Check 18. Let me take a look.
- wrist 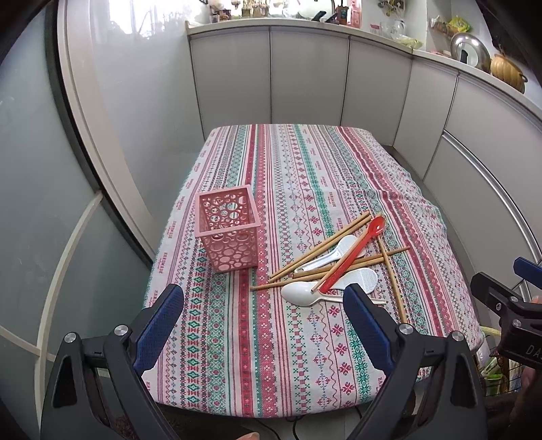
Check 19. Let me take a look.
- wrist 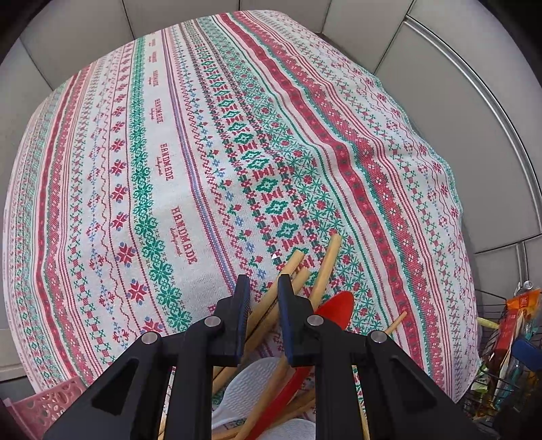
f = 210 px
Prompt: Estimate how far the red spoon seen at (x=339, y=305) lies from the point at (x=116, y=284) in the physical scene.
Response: 0.154 metres

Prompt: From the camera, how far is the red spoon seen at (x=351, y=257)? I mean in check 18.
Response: 0.306 metres

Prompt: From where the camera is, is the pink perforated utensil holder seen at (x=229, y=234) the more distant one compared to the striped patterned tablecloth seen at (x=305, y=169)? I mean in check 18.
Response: no

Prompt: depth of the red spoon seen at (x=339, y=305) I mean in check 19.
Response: 0.108 metres

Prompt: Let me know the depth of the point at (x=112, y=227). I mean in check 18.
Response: 0.290 metres

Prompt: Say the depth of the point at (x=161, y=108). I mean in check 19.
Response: 0.168 metres

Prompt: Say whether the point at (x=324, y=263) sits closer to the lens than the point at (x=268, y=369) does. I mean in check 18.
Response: no

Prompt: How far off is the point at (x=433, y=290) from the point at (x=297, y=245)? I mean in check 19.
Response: 0.147 metres

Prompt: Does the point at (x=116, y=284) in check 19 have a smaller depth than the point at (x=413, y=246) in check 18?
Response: yes

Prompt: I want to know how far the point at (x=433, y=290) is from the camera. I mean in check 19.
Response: 0.145 metres

